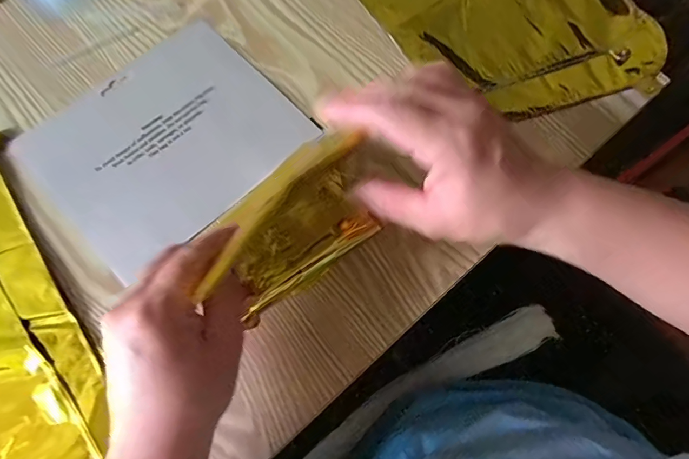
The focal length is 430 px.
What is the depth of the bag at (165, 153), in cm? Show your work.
Edges: (71, 227), (258, 70)
Real span ≈ 19.8 cm
Span in pixels = sqrt((258 - 71)^2 + (227 - 70)^2) = 244 px
Depth = focal length * real span / span in pixels = 430 * 19.8 / 244 = 34.9 cm
